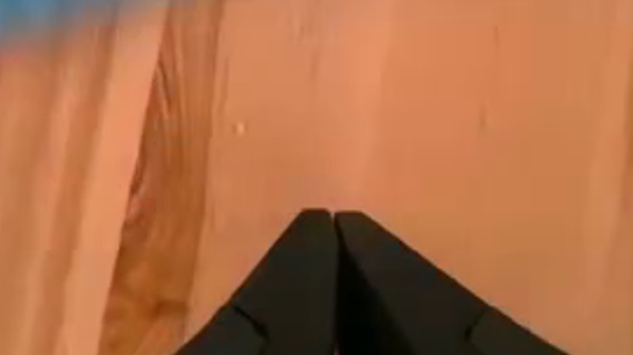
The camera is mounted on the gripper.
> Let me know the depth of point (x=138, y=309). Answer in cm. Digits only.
14.4
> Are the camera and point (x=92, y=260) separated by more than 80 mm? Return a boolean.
True
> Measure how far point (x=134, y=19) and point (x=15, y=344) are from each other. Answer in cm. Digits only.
6.6
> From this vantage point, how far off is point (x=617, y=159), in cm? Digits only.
15.4
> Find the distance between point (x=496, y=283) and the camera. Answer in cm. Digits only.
15.1
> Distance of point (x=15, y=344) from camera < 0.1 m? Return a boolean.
False
